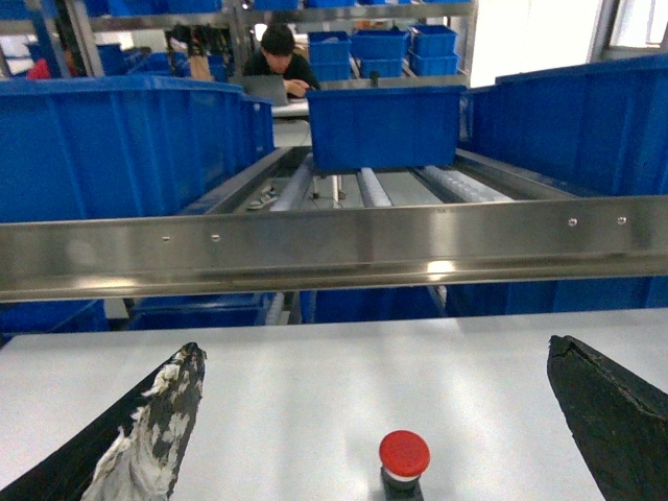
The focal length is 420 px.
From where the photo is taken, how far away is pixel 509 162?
84.6 cm

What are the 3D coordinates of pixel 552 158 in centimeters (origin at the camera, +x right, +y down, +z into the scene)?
(34.1, -16.6, 68.1)

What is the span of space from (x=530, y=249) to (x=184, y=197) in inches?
16.97

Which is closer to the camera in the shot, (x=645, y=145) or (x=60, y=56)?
(x=645, y=145)

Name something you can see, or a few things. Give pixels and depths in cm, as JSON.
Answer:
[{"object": "red button", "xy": [405, 458], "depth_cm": 31.5}]

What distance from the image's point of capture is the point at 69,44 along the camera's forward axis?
44.89 inches

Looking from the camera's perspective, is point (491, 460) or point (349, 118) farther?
point (349, 118)

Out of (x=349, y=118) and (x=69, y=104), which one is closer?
(x=69, y=104)

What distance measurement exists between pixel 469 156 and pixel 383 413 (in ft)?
2.12

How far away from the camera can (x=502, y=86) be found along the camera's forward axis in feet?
2.80

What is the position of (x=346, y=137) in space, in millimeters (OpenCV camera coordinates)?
(8, -269, 921)

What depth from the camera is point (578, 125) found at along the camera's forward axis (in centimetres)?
59.4

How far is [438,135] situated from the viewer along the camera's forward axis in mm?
918

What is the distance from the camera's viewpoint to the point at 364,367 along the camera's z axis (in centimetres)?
50.3

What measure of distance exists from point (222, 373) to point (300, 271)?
0.501ft

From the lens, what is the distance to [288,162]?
1078mm

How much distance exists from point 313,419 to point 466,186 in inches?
18.49

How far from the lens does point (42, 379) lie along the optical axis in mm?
506
